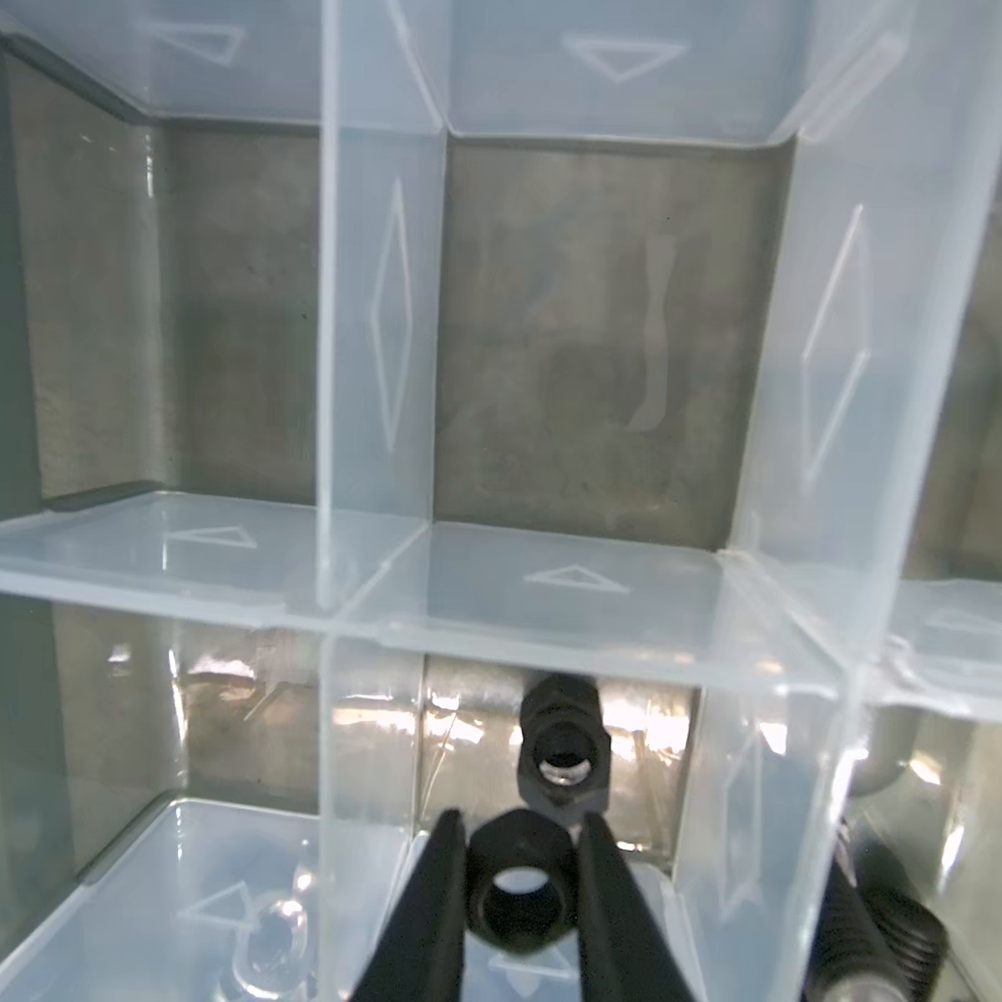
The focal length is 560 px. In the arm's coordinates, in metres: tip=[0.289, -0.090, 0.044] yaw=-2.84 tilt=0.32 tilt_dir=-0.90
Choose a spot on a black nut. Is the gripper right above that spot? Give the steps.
Black nut: pixel (565, 749)
Where the gripper would land: (509, 838)
Gap right in the image ≈ 0.008 m
Gap up in the image ≈ 0.002 m
Image right, in the arm's axes = (cos(yaw), sin(yaw)) = (cos(-2.84), sin(-2.84)) = (-0.955, -0.297)
Image up, in the arm's axes = (-sin(yaw), cos(yaw)) = (0.297, -0.955)
Move = gap right × image right + gap up × image up = 0.008 × (-0.955, -0.297) + 0.002 × (0.297, -0.955) = (-0.007, -0.004) m
Goal = tip + move = (0.289, -0.090) + (-0.007, -0.004) = (0.282, -0.094) m
Distance to move = √((-0.007)² + (-0.004)²) = 0.008 m
Lined up (within 0.02 m)? 0.008 < 0.02, so yes
